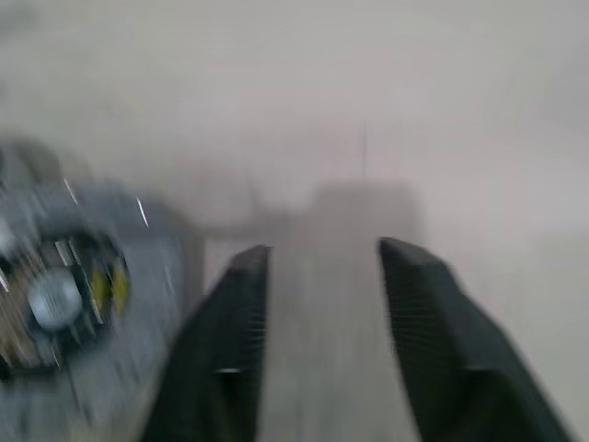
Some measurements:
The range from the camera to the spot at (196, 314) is 3 inches.
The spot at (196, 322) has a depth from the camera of 3 inches.
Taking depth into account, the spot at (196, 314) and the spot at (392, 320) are 2 inches apart.
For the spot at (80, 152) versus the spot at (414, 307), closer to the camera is the spot at (414, 307).
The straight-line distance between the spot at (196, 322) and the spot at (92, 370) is 3 inches.
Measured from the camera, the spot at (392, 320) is 4 inches away.
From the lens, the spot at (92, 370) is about 5 inches away.
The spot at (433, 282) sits 3 inches from the camera.
